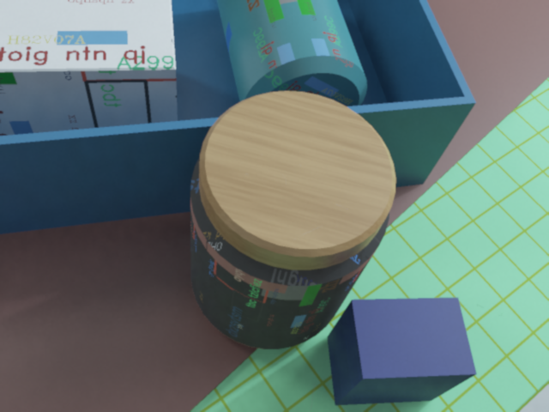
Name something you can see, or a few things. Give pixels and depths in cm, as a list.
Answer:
- block [399,350]: 23.8 cm

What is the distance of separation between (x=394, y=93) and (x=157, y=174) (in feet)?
0.543

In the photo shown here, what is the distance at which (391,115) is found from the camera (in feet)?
0.904

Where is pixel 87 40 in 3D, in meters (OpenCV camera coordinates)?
(-0.087, -0.077, 0.265)

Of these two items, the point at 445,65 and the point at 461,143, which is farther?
the point at 461,143

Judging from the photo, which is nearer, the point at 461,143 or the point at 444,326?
the point at 444,326

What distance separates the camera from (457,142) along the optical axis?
14.39 inches

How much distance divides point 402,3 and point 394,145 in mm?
94

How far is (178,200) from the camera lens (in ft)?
0.993

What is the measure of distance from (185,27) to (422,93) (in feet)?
0.542

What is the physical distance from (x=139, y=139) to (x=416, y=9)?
17.5 cm

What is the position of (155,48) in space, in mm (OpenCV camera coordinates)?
(-56, -74, 268)

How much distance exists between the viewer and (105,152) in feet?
0.834

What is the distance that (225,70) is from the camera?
367mm

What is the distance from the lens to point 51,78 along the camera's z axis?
258 millimetres

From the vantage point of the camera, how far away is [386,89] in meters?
0.370

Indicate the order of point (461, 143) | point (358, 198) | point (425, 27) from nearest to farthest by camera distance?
point (358, 198) < point (425, 27) < point (461, 143)

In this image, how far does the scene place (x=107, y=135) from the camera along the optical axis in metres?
0.244
